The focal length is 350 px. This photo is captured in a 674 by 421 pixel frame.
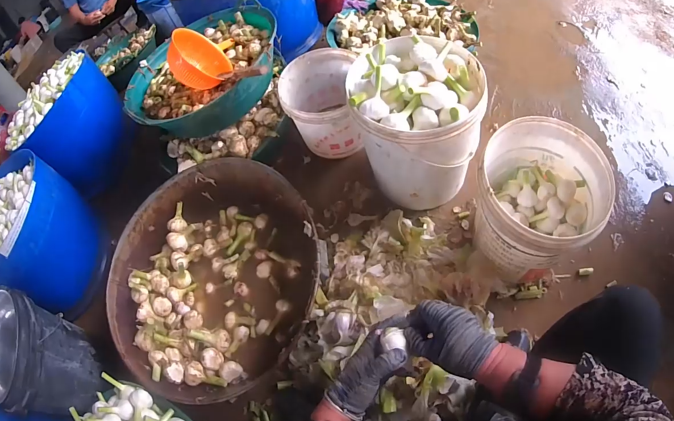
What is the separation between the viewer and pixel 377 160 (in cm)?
77.9

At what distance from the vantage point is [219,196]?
0.994 metres

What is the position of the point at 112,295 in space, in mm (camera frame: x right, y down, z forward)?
(-643, 251, 829)

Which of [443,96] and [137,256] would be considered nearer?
[443,96]

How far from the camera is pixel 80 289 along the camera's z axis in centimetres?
105.0

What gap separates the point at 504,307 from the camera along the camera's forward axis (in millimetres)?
759

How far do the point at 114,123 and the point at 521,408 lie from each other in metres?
1.479

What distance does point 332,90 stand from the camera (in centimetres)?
108.6

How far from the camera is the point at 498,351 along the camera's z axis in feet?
1.222

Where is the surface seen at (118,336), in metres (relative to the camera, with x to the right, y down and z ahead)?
(-0.589, 0.346, 0.763)

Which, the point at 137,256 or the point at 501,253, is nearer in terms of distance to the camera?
the point at 501,253

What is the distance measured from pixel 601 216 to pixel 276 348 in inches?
30.69

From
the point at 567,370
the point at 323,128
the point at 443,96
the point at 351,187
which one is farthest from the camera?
the point at 351,187

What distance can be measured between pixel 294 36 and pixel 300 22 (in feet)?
0.227

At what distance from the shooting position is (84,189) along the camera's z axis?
1093 millimetres

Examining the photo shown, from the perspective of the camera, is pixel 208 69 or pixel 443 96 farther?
pixel 208 69

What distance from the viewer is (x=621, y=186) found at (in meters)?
0.785

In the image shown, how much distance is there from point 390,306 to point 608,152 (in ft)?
2.723

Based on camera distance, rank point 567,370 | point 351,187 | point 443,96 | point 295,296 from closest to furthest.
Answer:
point 567,370, point 443,96, point 295,296, point 351,187

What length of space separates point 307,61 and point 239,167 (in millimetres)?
363

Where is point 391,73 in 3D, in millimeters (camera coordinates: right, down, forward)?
(111, -282, 673)

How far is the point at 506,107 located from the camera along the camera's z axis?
1021 millimetres

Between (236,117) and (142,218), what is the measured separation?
414 mm
